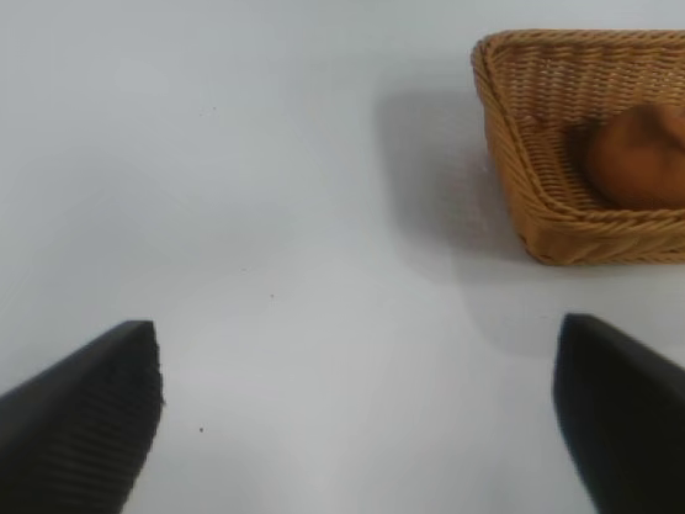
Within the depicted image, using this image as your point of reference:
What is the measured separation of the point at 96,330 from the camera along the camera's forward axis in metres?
0.396

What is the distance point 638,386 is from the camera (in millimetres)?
92

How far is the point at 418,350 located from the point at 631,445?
0.306 m

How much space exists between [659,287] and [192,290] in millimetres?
317

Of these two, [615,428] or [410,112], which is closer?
[615,428]

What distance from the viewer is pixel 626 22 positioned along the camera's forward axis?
0.626 metres

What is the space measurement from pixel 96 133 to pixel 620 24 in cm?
50.5

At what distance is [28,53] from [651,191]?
1.657 ft

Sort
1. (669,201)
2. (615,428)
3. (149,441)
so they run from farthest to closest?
1. (669,201)
2. (149,441)
3. (615,428)

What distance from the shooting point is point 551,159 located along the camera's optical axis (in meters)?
0.489

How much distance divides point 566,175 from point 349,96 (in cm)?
18.9

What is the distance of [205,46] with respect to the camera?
0.562m

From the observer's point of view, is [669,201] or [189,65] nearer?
[669,201]

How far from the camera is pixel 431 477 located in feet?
1.165

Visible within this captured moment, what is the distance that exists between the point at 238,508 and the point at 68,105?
1.123ft

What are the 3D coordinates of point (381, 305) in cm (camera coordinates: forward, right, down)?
(41.8, 2.5, 3.1)

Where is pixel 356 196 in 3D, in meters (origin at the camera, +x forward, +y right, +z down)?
(0.471, 0.011, -0.045)

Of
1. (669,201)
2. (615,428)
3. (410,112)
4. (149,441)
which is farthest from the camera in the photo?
(410,112)

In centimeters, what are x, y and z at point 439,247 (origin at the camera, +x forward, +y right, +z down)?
(44.8, 6.8, -0.7)

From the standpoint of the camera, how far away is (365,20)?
60.2cm

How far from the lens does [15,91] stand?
51.4 centimetres

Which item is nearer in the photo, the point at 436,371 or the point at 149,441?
the point at 149,441

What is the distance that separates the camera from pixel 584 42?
46.4 cm
